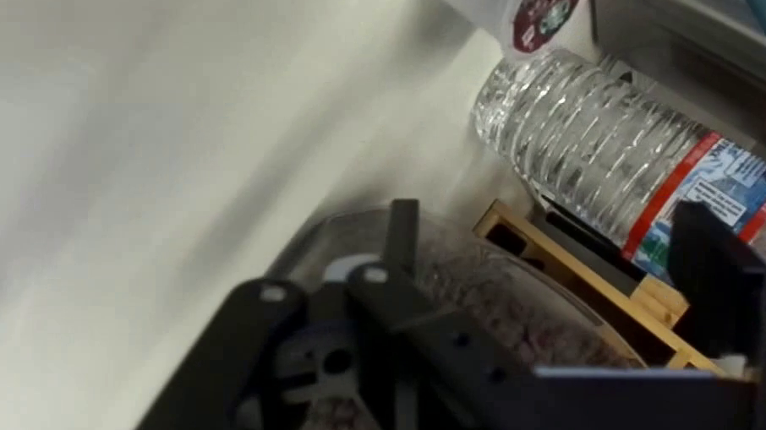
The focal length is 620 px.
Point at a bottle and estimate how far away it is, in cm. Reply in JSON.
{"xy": [608, 152], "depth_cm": 28.4}
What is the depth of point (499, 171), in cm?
39.8
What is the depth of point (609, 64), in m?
0.377
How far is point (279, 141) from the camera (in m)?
0.220
